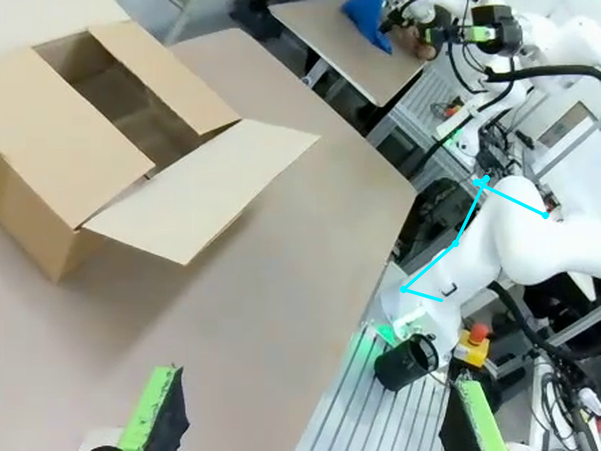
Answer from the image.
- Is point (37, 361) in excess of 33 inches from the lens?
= No.
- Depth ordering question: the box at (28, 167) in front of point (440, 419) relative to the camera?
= Yes.
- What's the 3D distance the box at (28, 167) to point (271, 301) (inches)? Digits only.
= 15
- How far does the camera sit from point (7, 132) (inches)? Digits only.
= 18
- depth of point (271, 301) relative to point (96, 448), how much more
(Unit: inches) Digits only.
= 23
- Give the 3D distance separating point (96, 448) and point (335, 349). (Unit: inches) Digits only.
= 24
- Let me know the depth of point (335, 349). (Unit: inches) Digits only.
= 27
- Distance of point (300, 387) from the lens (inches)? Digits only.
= 24
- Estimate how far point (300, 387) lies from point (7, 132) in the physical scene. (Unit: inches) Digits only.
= 18
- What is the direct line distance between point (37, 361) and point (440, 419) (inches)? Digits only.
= 32
